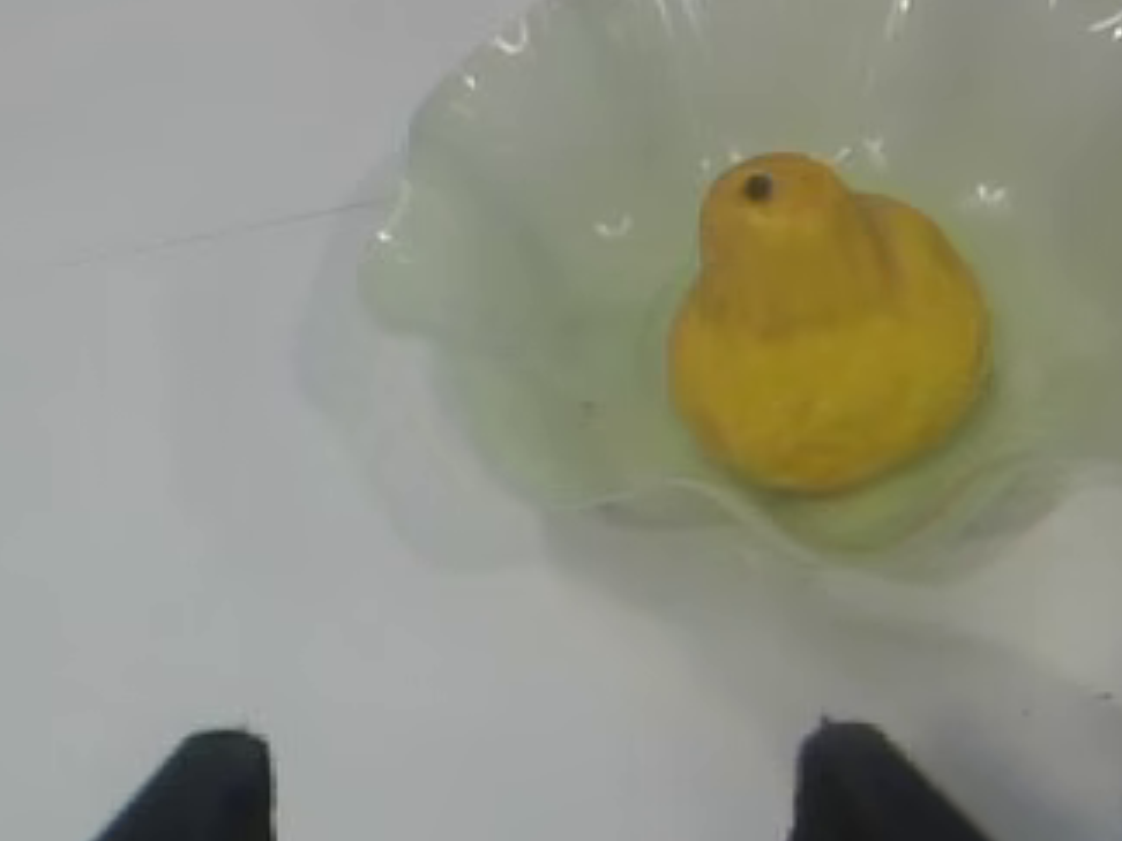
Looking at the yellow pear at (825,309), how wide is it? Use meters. Maybe 0.071 meters.
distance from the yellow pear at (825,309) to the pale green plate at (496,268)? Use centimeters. 10.7 centimeters or so.
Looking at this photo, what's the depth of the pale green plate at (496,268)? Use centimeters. It's 45.0 centimeters away.
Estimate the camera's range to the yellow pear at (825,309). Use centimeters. About 37.2 centimeters.
